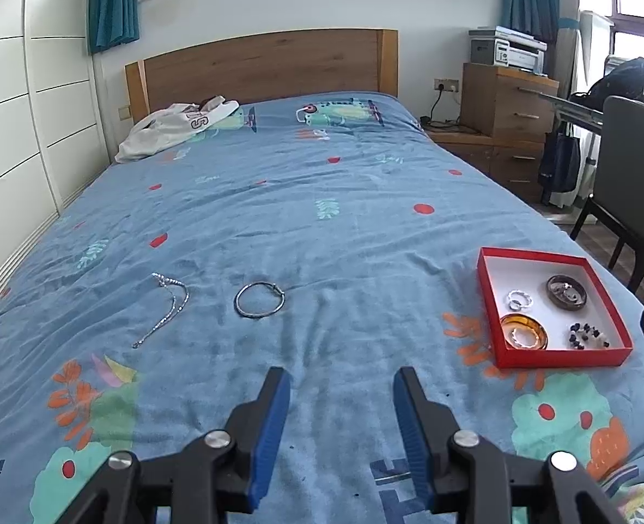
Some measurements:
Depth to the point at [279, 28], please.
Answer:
60.3 inches
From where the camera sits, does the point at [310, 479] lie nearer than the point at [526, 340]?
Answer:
yes
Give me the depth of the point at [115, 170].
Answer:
46.5 inches
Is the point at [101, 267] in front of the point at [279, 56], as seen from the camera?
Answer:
yes
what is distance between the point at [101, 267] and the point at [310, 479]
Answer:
21.6 inches
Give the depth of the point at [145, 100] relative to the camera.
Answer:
62.6 inches
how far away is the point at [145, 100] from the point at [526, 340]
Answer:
81.4 inches
